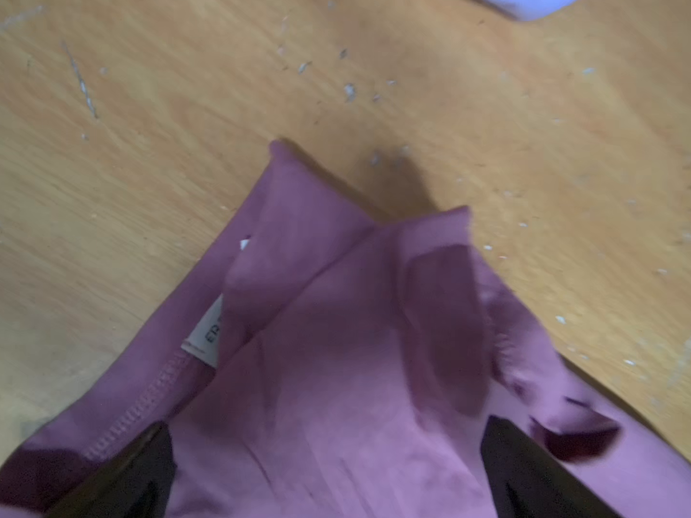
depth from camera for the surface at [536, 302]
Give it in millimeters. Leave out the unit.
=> 180
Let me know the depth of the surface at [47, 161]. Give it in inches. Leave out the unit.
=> 4.6
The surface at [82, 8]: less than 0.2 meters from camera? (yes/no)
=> yes
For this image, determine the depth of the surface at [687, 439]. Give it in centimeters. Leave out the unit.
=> 20.4
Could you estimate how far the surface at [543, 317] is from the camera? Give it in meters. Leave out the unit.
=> 0.181
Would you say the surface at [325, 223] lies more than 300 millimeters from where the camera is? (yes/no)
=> no
